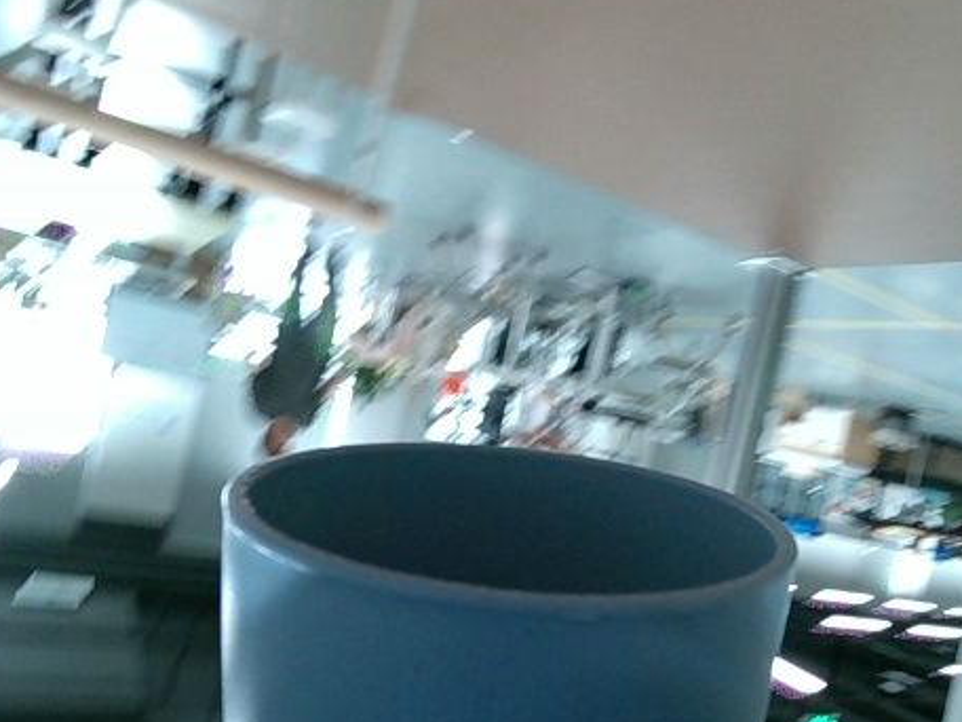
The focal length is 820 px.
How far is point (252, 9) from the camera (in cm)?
55.6
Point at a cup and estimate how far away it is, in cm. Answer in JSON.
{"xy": [496, 676], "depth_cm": 7.8}
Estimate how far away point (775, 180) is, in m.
0.67
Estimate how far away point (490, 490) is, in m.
0.14
